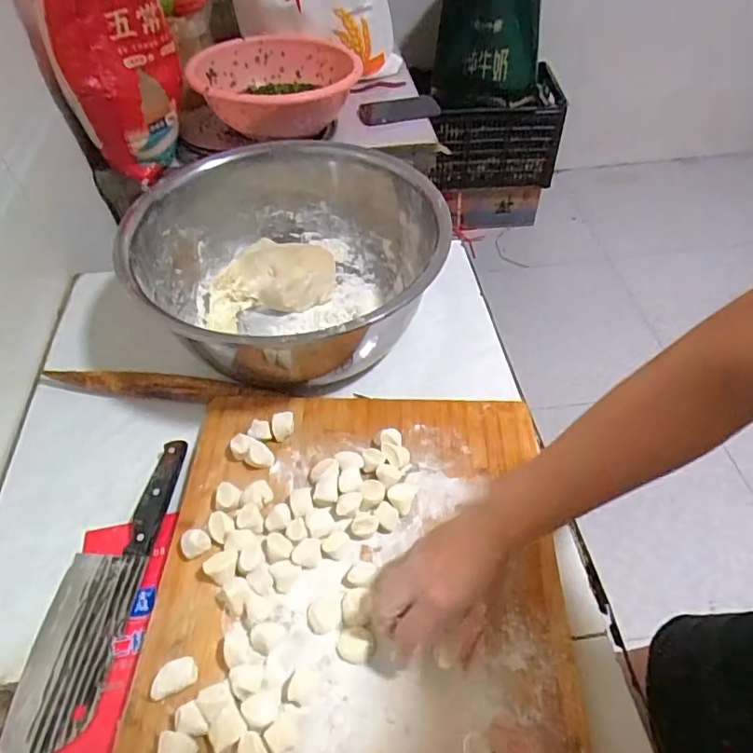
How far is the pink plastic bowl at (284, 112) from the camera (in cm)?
99.1
